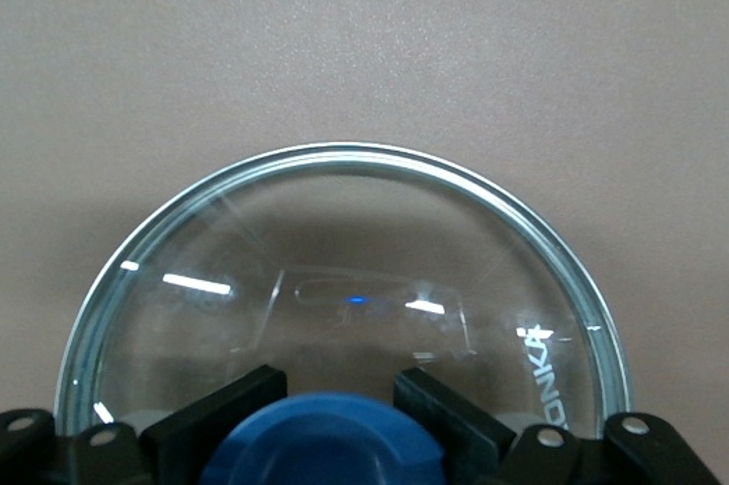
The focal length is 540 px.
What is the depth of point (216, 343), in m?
0.182
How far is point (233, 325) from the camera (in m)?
0.182
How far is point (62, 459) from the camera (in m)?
0.101
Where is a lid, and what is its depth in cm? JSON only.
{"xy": [340, 265], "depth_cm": 18.2}
